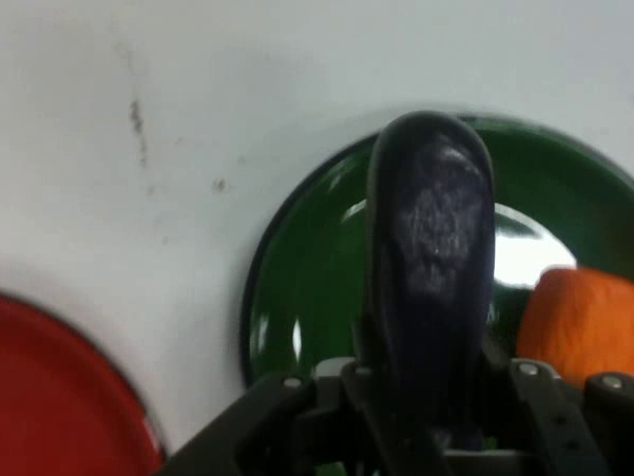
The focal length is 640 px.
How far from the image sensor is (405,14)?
37.0 cm

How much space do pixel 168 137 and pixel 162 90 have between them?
0.028 m

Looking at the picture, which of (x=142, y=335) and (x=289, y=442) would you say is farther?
(x=142, y=335)

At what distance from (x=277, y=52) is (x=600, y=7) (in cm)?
18.9

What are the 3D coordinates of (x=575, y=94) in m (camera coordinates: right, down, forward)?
(0.145, -0.081, 0.362)

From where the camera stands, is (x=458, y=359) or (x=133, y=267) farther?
(x=133, y=267)

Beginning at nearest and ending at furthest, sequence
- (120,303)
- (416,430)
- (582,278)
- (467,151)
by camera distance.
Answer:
(416,430)
(467,151)
(582,278)
(120,303)

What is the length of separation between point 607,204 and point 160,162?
0.237 m

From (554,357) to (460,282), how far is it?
146 millimetres

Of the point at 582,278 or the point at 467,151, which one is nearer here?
the point at 467,151

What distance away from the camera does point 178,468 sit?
0.101 m

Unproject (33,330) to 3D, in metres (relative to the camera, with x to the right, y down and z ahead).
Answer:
(-0.130, 0.043, 0.295)

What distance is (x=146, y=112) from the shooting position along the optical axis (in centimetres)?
35.3

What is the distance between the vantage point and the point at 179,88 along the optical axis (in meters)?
0.357

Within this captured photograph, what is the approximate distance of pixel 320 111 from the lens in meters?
0.356

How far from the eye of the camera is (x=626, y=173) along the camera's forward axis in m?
0.338

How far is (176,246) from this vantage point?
33.9 cm

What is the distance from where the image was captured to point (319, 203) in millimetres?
326

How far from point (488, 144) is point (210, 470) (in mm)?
269

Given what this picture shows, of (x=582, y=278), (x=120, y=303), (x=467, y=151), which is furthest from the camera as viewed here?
(x=120, y=303)

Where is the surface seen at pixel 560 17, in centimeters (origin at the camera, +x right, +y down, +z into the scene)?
(14.0, -12.7, 37.2)

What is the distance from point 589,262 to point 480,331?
0.208 metres

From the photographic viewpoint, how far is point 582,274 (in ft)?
0.925
